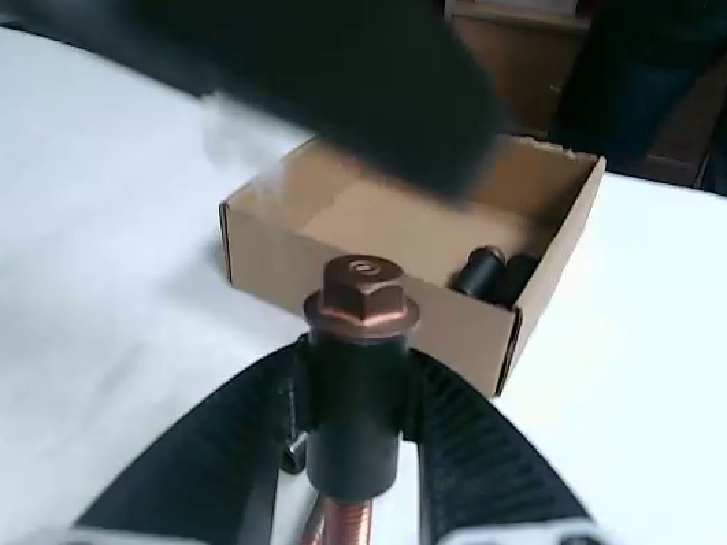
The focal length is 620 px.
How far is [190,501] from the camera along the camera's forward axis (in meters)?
0.087

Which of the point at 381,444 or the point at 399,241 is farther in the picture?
the point at 399,241

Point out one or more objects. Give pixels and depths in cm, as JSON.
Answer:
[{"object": "bolted sleeve", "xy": [356, 414], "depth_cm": 12.7}]

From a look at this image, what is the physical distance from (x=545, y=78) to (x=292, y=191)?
907 millimetres

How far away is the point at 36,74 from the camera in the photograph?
1.826 ft

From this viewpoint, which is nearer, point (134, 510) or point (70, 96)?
point (134, 510)

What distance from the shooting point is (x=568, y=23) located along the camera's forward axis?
1.048m

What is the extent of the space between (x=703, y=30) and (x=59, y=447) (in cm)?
72.7

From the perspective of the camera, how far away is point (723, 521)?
233mm

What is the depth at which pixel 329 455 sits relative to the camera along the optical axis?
134mm

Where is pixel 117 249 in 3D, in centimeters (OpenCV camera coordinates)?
(-14.0, -1.3, 35.4)

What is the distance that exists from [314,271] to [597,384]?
142mm

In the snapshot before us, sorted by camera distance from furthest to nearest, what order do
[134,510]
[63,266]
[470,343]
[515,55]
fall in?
[515,55], [63,266], [470,343], [134,510]

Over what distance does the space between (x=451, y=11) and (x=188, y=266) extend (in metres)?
0.937

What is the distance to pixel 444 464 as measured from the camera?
0.096m

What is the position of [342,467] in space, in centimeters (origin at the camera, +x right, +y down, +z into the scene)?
(-0.4, 4.2, 13.4)

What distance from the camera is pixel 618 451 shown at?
0.843ft

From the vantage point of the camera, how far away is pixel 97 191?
0.403m
